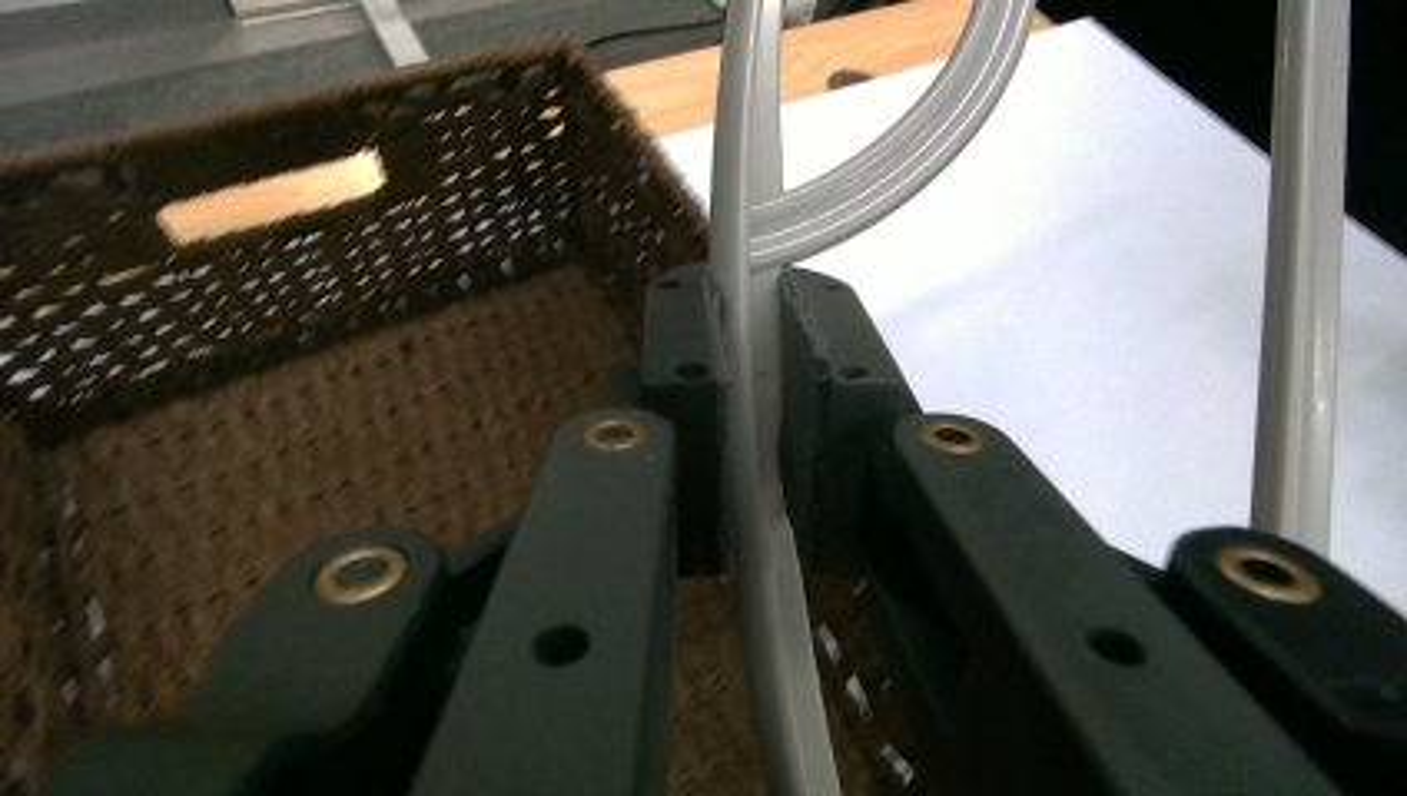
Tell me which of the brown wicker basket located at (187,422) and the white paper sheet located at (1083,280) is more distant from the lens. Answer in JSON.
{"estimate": "white paper sheet"}

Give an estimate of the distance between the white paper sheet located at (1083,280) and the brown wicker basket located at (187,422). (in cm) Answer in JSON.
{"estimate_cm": 49.4}

